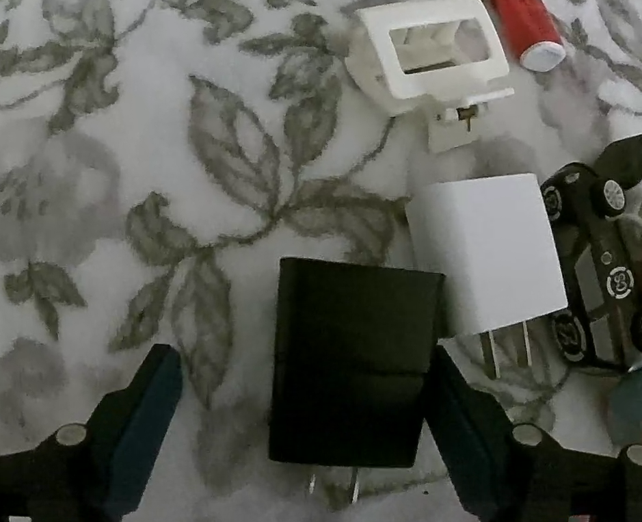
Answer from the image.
camera-to-white charger near <488, 262> distance ... 0.108 meters
depth to the floral cloth near <24, 183> ... 0.125 meters
distance the red cylinder near <526, 17> to the black charger near <354, 365> ... 0.159 meters
depth of the red cylinder near <526, 17> ... 0.143 meters
